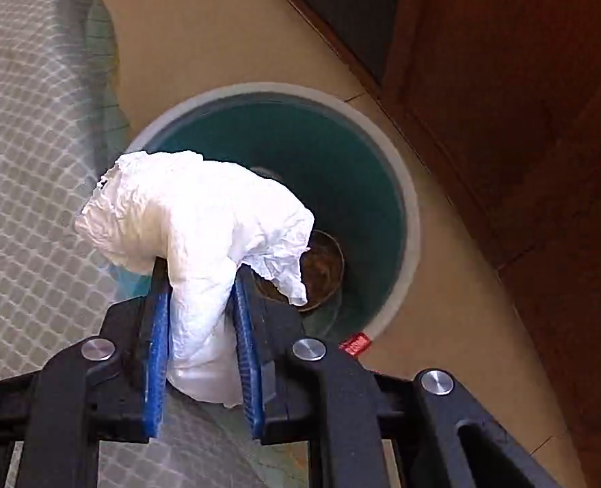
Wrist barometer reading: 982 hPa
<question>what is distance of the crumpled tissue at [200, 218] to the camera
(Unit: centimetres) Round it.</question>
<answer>10</answer>
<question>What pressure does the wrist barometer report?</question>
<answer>The wrist barometer reports 982 hPa.</answer>
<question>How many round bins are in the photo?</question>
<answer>One bin</answer>
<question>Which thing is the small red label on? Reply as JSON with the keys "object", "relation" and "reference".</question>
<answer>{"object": "small red label", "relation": "on", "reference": "rim of the bin"}</answer>
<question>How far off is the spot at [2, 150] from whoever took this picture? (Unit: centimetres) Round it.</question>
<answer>24</answer>
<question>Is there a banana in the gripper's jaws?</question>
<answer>No, there is no banana in the gripper's jaws.</answer>
